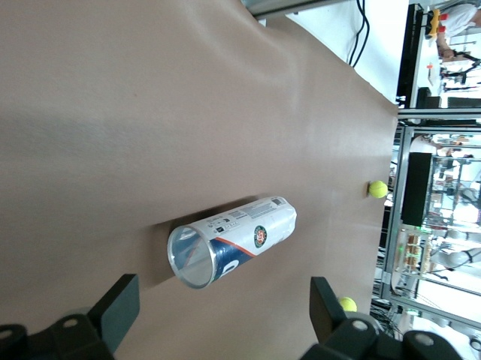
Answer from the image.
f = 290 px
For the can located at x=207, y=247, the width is 71 millimeters.
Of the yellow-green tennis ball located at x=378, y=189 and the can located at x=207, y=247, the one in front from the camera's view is the can.
